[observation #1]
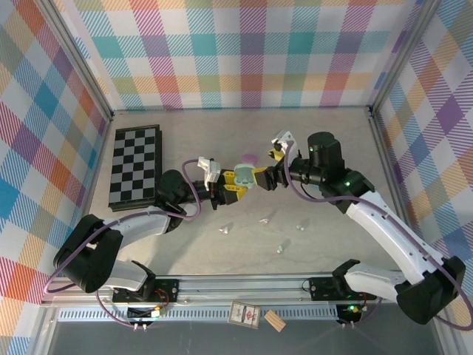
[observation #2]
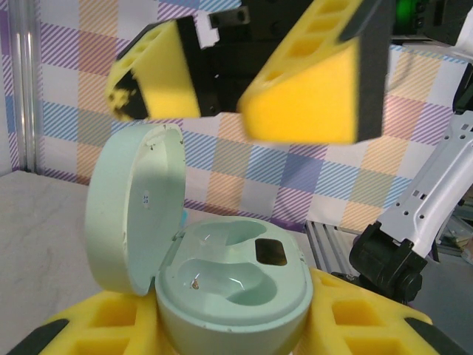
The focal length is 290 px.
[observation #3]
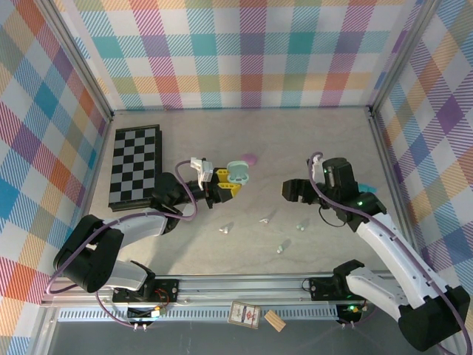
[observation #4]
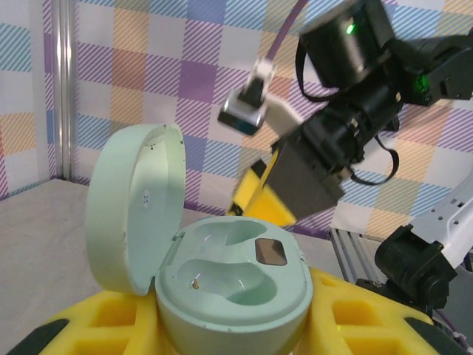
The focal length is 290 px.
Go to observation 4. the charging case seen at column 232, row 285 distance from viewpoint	2.9 in
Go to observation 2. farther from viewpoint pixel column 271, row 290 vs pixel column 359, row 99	pixel column 359, row 99
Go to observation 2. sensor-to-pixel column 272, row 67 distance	3.5 in
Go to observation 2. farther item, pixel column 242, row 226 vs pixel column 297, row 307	pixel column 242, row 226
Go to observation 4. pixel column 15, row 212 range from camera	22.4 in
